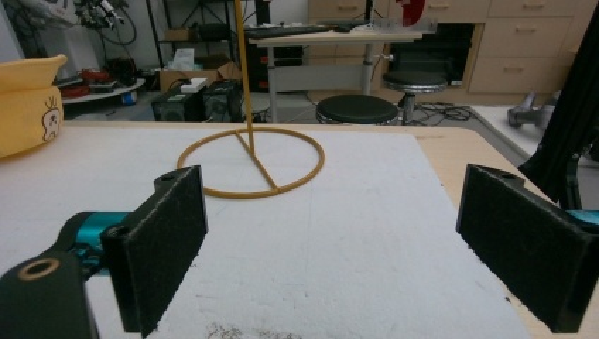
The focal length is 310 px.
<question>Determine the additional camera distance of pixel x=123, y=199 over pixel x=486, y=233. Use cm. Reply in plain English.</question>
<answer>Something like 18.5 cm.</answer>
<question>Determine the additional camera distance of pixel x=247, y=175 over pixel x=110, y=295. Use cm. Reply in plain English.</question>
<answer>Something like 12.2 cm.</answer>
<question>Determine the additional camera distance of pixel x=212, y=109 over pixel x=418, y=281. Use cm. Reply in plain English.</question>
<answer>Something like 153.2 cm.</answer>
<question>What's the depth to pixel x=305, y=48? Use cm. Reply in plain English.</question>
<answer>That's 252.5 cm.</answer>
